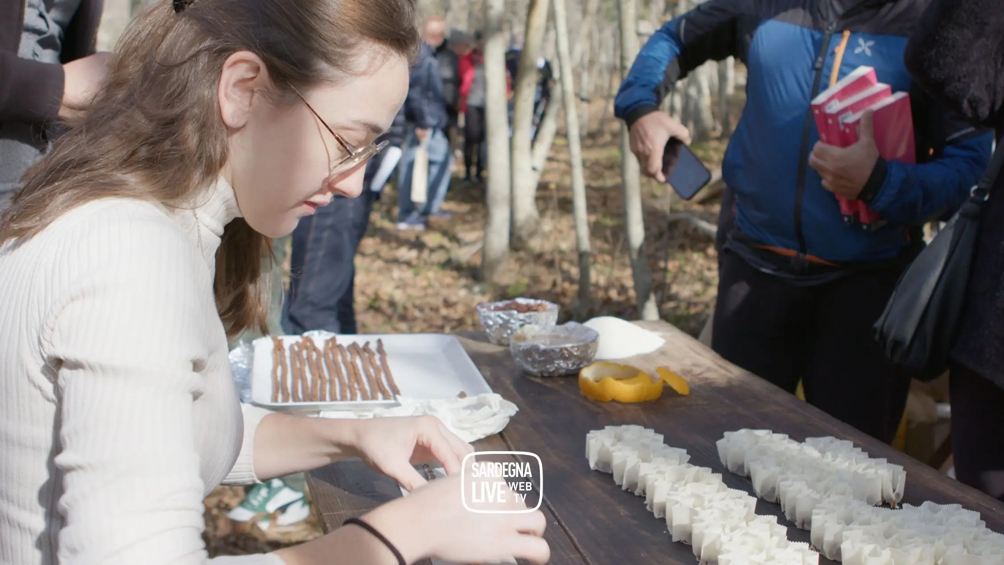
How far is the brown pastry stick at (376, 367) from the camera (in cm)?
261.7
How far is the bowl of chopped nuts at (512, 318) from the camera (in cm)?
283.8
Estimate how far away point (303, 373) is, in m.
2.498
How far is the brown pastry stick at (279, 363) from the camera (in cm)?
262.3
